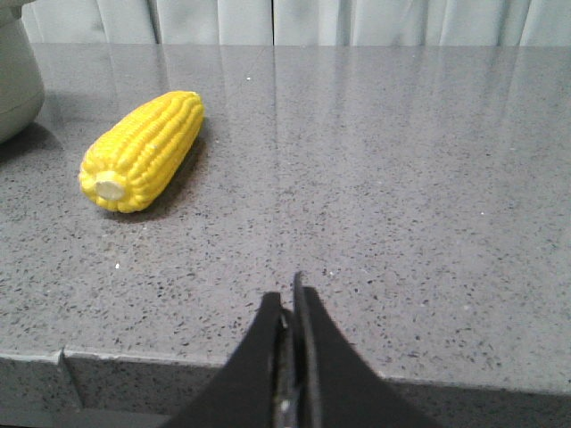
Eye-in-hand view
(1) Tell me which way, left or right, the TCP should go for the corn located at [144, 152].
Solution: left
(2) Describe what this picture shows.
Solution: A yellow object shaped like an ear of corn lies on a speckled grey counter, with part of a rounded greyish object at the left edge, pale tiles behind, and a dark gripper in the foreground.
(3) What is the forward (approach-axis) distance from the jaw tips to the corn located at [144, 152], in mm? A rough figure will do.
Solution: 165
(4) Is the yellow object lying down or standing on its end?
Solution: It is lying down on its side.
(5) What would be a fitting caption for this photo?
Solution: A bright yellow toy-like ear of corn rests on a speckled grey countertop.
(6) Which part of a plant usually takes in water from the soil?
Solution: The roots usually take in water from the soil.
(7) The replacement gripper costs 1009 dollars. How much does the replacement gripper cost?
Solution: 1009 dollars
